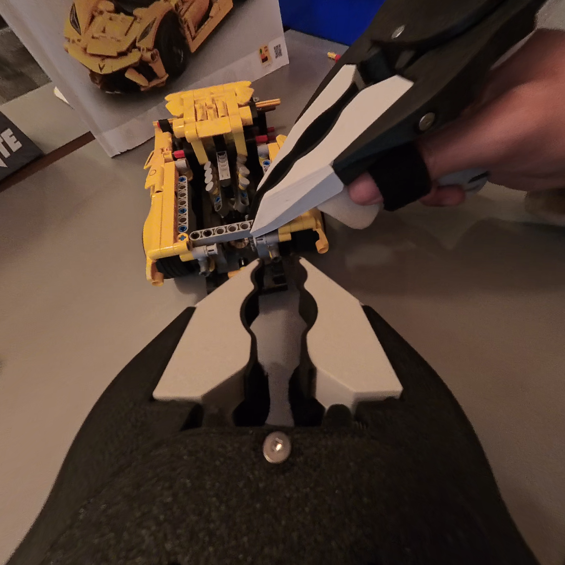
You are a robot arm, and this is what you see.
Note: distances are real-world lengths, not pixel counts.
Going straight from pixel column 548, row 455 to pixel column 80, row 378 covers 292 mm.
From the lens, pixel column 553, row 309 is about 166 mm away.
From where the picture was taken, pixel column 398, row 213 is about 210 mm away.
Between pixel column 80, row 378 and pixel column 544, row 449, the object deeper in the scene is pixel column 80, row 378.
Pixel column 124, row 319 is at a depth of 182 mm.
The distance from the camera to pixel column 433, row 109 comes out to 86 mm.
